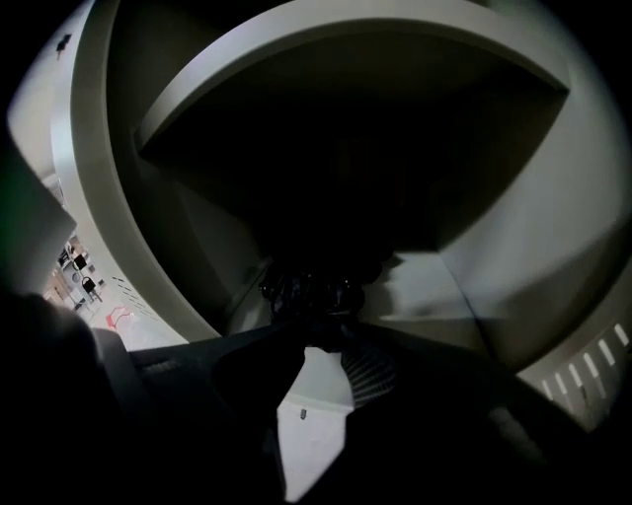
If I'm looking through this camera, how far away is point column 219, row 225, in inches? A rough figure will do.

6 inches

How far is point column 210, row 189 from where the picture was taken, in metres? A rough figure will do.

0.15 metres

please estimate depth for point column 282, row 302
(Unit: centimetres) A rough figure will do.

12 centimetres

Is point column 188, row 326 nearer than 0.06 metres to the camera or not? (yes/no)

No

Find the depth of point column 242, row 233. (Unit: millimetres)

200 millimetres

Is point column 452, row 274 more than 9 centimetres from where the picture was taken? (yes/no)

Yes

